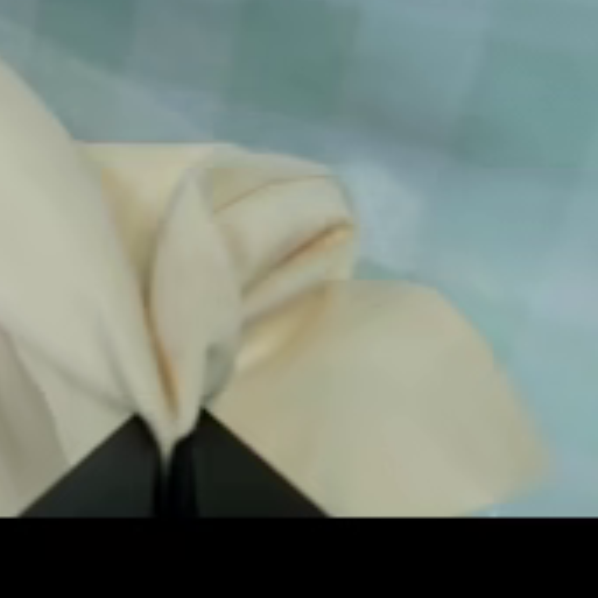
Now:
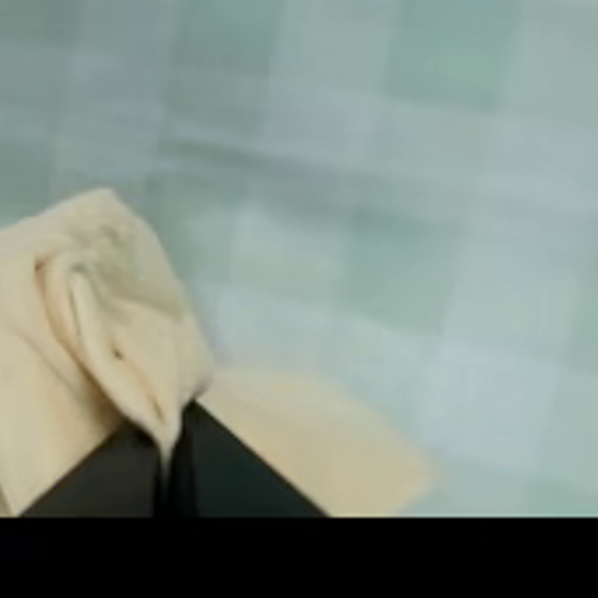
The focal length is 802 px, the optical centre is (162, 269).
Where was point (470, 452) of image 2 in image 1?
out of view
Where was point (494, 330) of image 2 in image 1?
out of view
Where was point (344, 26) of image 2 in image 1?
out of view
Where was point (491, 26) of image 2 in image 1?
out of view
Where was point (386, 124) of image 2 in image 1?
out of view
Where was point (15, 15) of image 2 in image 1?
out of view
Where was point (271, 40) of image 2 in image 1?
out of view
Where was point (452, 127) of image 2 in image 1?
out of view
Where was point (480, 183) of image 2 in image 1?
out of view
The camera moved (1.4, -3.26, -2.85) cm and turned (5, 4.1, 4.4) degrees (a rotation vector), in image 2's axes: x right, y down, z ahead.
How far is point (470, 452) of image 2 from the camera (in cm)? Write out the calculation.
Match in image 1: out of view, so can't triangulate
Depth by eye ≈ 28.4 cm
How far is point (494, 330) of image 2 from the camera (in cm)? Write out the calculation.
Match in image 1: out of view, so can't triangulate
Depth by eye ≈ 27.9 cm
